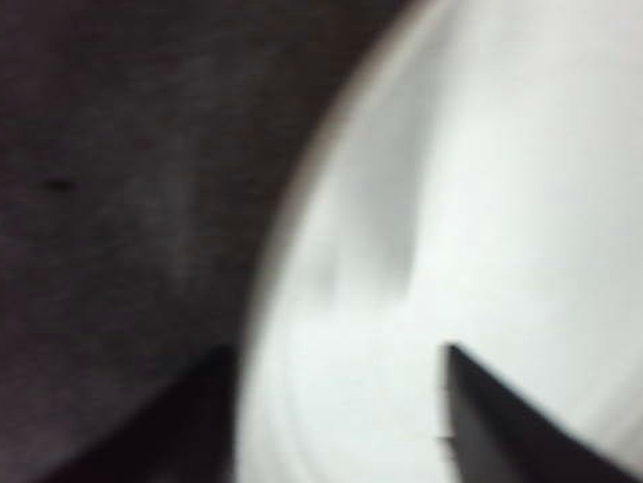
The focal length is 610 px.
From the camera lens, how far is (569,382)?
0.183m

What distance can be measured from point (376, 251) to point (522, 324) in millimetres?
58

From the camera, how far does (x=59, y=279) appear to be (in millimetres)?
104

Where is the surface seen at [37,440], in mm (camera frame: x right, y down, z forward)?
(-51, 36, 114)

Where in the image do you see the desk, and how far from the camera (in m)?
(58,161), 0.096 m

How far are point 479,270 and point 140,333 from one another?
77 mm

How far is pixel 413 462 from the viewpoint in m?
0.161

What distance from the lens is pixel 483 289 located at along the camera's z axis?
14.8 centimetres

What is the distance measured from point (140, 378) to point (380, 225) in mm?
55

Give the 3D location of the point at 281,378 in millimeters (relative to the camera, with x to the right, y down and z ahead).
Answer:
(-8, 28, 128)

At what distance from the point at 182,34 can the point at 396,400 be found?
3.79 inches

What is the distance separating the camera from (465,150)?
0.421ft

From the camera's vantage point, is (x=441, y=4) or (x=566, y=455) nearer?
(x=566, y=455)

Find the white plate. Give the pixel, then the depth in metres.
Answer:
[546,228], 0.152 metres

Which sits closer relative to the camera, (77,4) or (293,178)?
(77,4)

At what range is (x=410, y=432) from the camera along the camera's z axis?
6.13 inches

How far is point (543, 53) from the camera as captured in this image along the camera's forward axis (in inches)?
5.05

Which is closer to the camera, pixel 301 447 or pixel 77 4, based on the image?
pixel 77 4

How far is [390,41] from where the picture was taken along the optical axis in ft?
0.374
